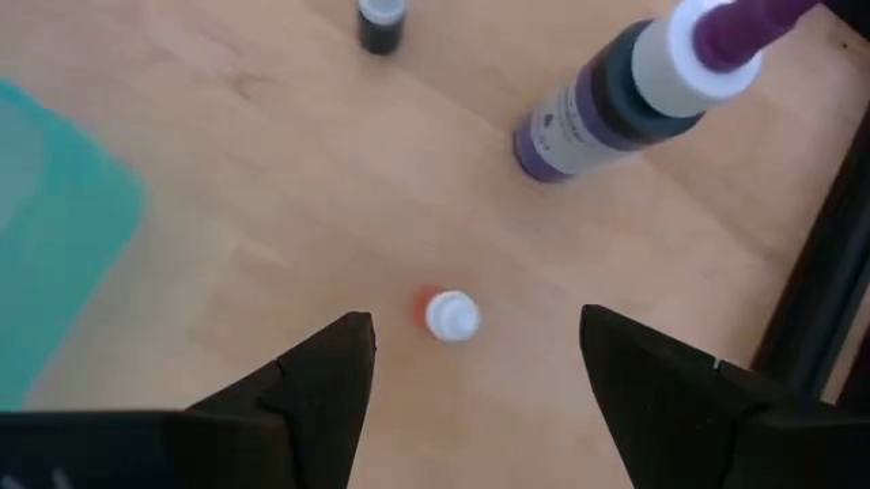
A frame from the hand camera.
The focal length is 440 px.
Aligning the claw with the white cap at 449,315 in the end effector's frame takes 1 cm left and 3 cm down.
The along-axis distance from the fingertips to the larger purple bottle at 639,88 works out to 3 cm.
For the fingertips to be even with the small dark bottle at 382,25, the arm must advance 9 cm.
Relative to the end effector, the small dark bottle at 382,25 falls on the left.
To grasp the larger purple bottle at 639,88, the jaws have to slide right.
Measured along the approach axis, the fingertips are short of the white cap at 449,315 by 5 cm.
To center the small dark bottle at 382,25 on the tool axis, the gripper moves 3 cm left and 8 cm up.
